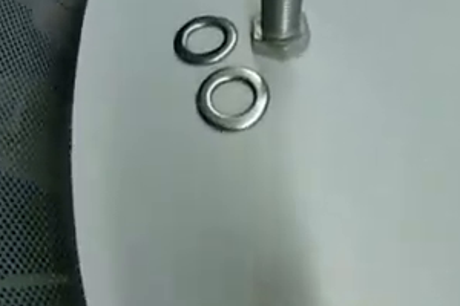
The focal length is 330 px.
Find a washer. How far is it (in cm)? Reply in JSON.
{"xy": [221, 121], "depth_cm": 15.4}
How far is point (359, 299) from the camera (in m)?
0.14
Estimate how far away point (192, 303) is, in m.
0.14
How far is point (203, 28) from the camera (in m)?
0.17
